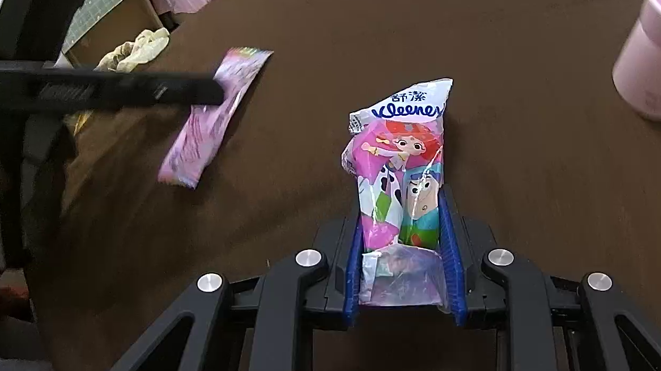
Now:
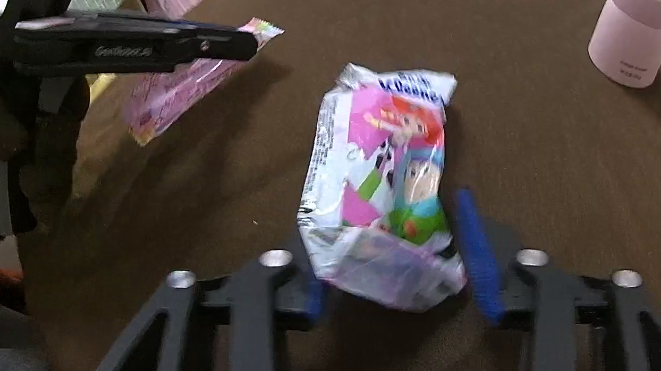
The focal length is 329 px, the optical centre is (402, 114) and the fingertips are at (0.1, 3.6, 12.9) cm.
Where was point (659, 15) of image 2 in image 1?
out of view
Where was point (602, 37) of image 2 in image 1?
[628, 66]
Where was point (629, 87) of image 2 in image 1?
[652, 119]
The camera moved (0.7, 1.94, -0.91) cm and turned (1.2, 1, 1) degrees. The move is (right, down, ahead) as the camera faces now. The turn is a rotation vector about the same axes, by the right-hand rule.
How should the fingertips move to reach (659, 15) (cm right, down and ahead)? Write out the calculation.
Match in image 1: out of view, so can't triangulate
Depth ≈ 13.2 cm
Right of the camera ≈ 14.0 cm
Down from the camera ≈ -5.4 cm
From the fingertips = (right, down, depth) − fingertips = (14.0, -5.4, 13.2) − (0.1, 3.6, 12.9) = (13.9, -9.0, 0.3) cm
Between the fingers? no
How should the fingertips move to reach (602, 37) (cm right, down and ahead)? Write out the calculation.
Match in image 1: (628, 66)
Lens distortion: large, but it has little effect on this depth
Corrected for the turn = (628, 66) rotated by (-1.2, -1, -1) degrees = (618, 70)
Disparity in y = 70 − 37 = 33 px
Pixels from centre = 70 − 114 = -44 px
Depth = (focal length × move down − pixels from centre × move ahead) / disparity = (329 × 1.94 − (-44) × (-0.91)) / 33 = (638.26 − 40.04) / 33 = 598.22 / 33 = 18.1 cm
Right of the camera ≈ 13.0 cm
Down from the camera ≈ -5.0 cm
From the fingertips = (right, down, depth) − fingertips = (13.0, -5.0, 18.1) − (0.1, 3.6, 12.9) = (12.9, -8.6, 5.2) cm
Between the fingers? no
